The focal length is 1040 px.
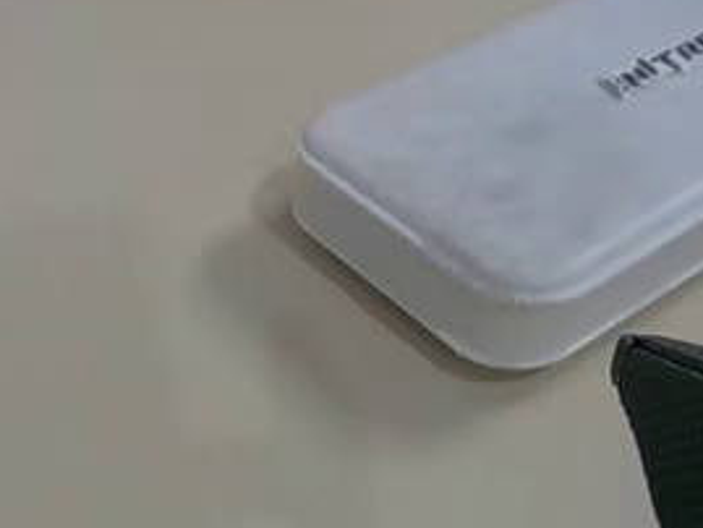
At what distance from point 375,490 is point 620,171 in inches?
3.36

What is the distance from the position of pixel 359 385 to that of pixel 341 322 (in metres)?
0.019

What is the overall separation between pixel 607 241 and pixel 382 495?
0.220ft

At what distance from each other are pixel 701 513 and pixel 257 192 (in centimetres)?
19.4

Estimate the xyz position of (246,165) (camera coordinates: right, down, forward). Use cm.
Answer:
(-2.9, -2.7, 28.1)

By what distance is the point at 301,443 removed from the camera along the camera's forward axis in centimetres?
21.7

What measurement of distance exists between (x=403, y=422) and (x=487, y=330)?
2.7 centimetres

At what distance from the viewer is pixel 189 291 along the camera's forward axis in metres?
0.247

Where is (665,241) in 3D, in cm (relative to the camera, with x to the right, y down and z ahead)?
(6.2, -0.4, 21.9)

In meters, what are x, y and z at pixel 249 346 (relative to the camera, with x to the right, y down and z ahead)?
(-0.024, 0.019, 0.236)

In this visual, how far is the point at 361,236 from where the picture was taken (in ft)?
0.761

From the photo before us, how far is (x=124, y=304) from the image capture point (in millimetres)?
244

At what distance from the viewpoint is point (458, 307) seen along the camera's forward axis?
0.707ft

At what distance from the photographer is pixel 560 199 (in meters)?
0.221

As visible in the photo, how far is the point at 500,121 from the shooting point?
241 millimetres

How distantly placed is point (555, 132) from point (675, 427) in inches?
5.84

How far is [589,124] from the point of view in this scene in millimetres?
242

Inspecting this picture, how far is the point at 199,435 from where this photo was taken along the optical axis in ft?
0.714
